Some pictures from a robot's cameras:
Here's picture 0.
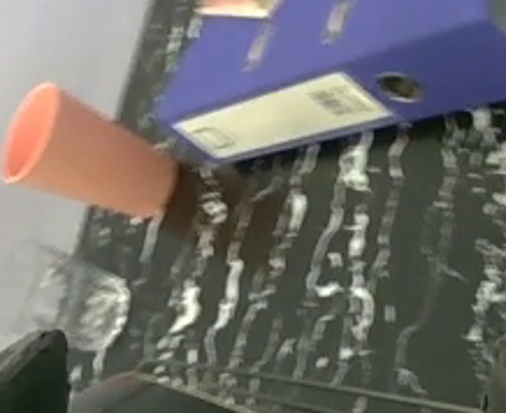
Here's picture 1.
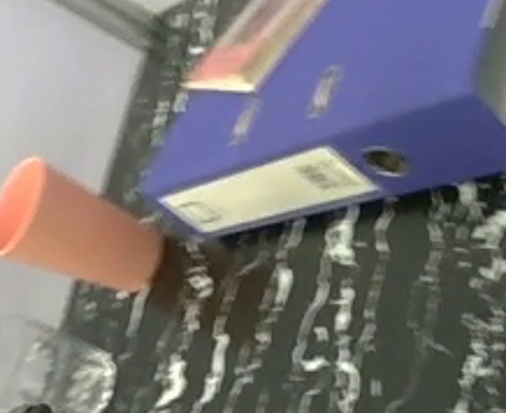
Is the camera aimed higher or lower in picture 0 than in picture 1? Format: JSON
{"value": "lower"}
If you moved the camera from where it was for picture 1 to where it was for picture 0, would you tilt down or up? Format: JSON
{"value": "down"}
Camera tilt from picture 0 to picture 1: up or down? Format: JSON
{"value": "up"}
